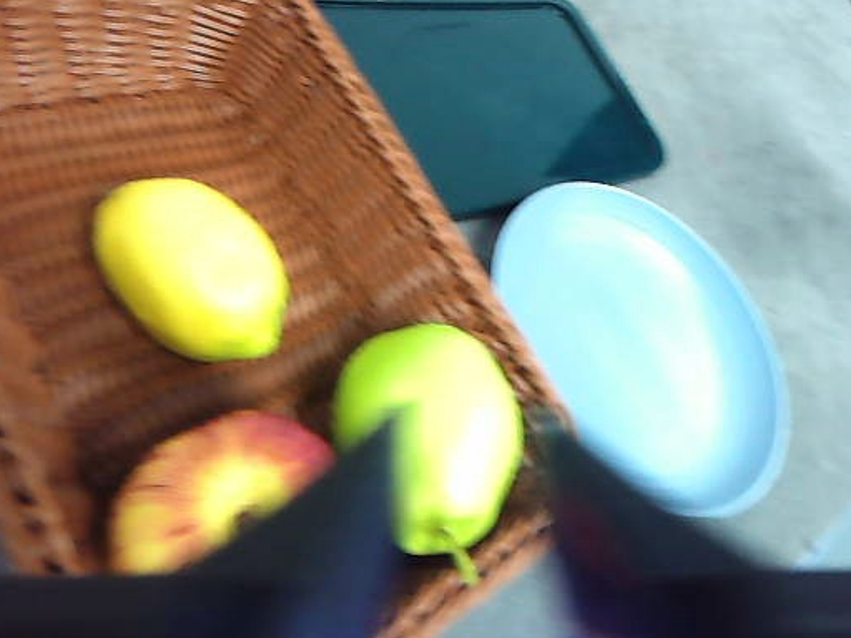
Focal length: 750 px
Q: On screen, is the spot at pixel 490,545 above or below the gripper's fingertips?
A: below
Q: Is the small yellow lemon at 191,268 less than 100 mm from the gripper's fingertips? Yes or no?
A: no
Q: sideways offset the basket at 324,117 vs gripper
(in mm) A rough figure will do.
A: left 68 mm
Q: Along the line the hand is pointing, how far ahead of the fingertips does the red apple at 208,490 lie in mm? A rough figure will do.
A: 65 mm
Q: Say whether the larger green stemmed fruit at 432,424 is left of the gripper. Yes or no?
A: yes
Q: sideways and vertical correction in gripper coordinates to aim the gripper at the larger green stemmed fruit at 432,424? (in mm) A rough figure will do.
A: left 13 mm / down 67 mm
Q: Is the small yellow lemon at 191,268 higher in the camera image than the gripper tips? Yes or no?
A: yes
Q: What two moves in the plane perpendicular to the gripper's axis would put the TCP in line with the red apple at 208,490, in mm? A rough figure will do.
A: left 74 mm / down 61 mm
